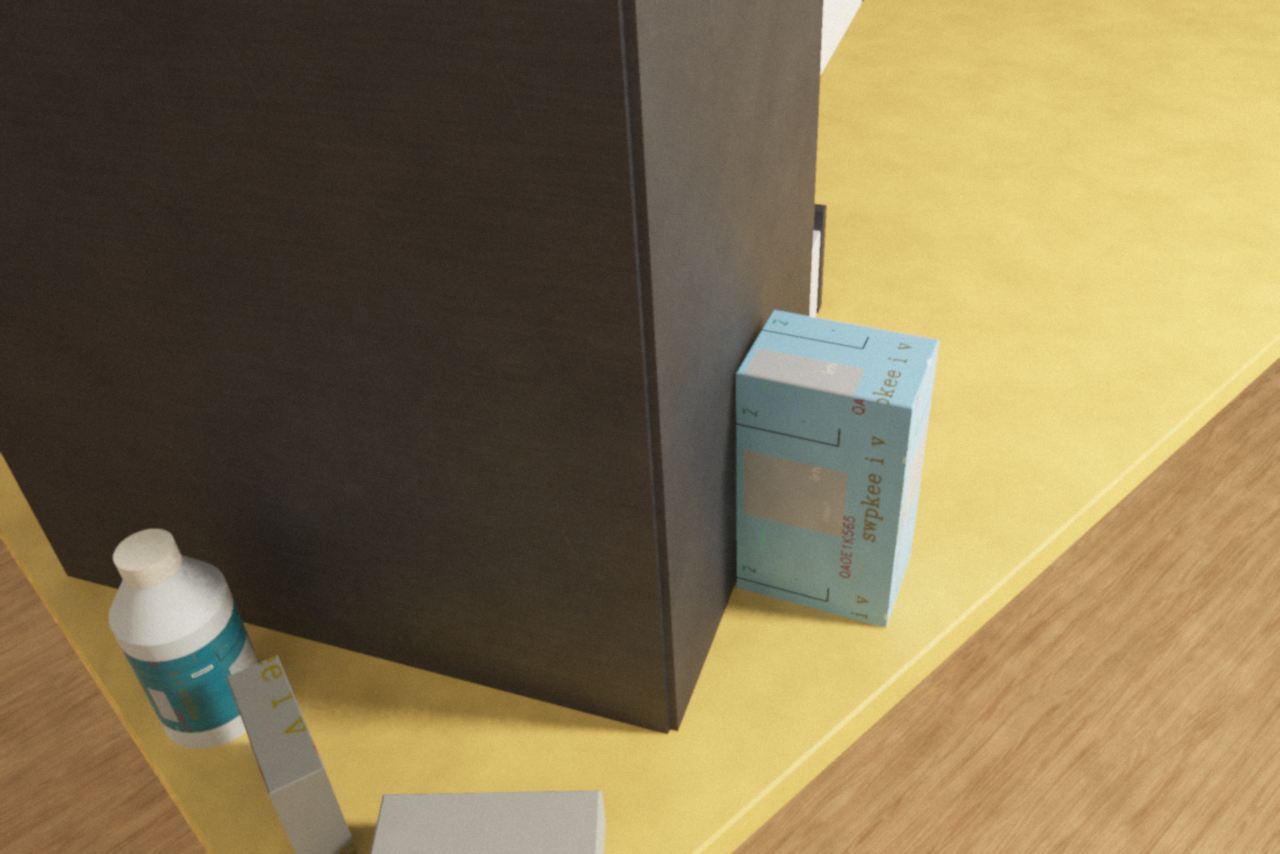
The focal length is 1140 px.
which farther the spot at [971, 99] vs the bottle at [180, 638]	the spot at [971, 99]
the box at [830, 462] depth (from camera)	0.620 m
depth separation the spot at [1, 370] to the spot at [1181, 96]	0.597 m
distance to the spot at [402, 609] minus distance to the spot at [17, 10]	0.177 m
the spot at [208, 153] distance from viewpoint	0.482 m
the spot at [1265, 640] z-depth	1.639 m
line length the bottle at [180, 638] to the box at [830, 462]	0.355 m
